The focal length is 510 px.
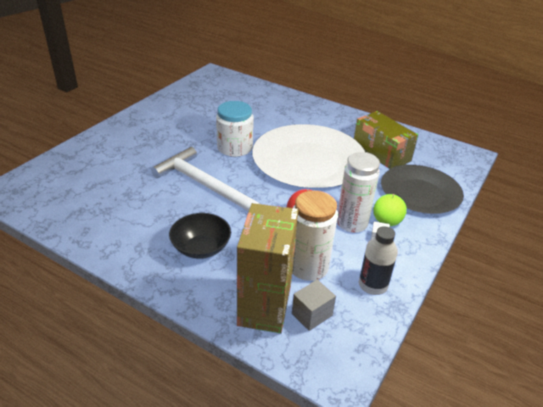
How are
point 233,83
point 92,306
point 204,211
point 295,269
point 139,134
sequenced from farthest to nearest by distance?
point 92,306 > point 233,83 > point 139,134 > point 204,211 > point 295,269

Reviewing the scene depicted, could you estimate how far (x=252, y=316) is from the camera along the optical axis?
2.554 feet

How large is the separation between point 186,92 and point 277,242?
82.6 centimetres

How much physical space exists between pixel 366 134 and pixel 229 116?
0.319 m

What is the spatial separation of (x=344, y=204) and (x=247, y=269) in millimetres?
301

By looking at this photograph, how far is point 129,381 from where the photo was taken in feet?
4.959

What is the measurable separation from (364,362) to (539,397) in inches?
42.05

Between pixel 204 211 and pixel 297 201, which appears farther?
pixel 204 211

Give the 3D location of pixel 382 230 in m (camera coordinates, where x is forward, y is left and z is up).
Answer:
(0.811, -0.176, -0.042)

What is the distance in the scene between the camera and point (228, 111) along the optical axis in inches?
44.06

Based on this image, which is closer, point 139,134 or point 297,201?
point 297,201

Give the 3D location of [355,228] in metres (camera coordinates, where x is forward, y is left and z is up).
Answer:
(0.969, -0.158, -0.047)

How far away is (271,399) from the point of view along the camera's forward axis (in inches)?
58.41

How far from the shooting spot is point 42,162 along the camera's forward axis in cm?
112.3

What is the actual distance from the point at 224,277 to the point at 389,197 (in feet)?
1.153

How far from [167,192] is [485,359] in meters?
1.177

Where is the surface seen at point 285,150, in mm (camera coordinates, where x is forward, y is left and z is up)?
(1193, -33, 124)

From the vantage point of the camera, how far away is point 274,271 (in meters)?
0.709

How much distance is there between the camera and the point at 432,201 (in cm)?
106.4

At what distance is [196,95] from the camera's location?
139.8 cm

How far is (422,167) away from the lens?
1138mm

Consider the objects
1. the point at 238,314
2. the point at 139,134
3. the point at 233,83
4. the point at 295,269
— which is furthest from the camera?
the point at 233,83
